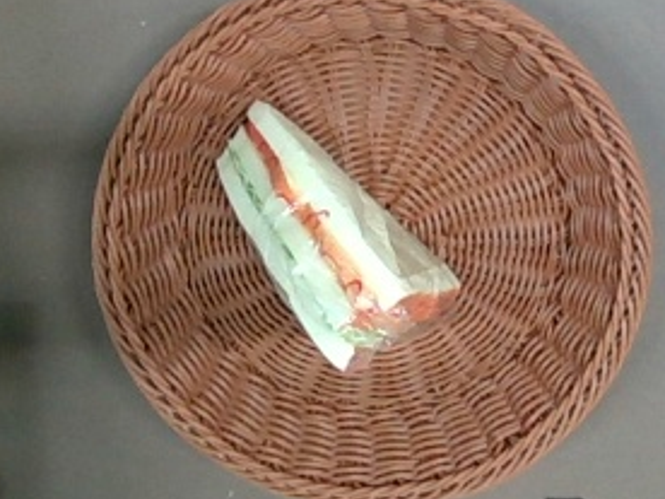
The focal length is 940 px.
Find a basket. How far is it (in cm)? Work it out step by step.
Location: (521, 348)
Edges: (114, 340), (631, 139)
Span in pixels = √((631 - 114)² + (340 - 139)²) = 555 px
Real span ≈ 29.0 cm
Depth = focal length · real span / span in pixels = 940 · 29.0 / 555 = 49.1 cm
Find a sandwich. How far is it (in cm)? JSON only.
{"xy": [326, 242], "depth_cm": 43.6}
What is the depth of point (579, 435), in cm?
56.3
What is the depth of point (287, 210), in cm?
45.2
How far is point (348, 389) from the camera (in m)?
0.543
